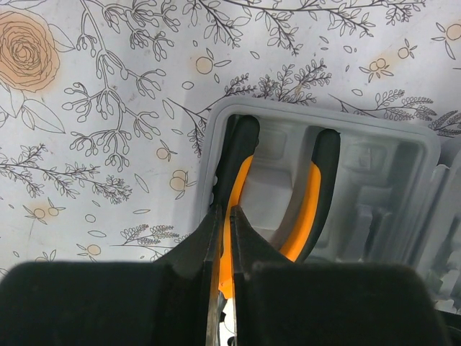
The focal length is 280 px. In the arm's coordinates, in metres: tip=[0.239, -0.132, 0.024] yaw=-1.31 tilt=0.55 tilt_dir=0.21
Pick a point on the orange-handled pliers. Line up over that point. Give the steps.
Orange-handled pliers: pixel (240, 143)
Going straight down, the gripper lands at: (224, 194)
Gap right in the picture: about 0.008 m
Gap up in the picture: about 0.036 m
Picture right, in the arm's axes = (cos(yaw), sin(yaw)) = (cos(-1.31), sin(-1.31)) = (0.258, -0.966)
Picture up, in the arm's axes = (-sin(yaw), cos(yaw)) = (0.966, 0.258)
Move = gap right * picture right + gap up * picture up = 0.008 * (0.258, -0.966) + 0.036 * (0.966, 0.258) = (0.037, 0.002) m
Goal = tip + move = (0.239, -0.132) + (0.037, 0.002) = (0.276, -0.130) m
Distance to move = sqrt(0.037^2 + 0.002^2) = 0.037 m
Lined up to begin with (within 0.02 m)? 0.037 >= 0.02, so no
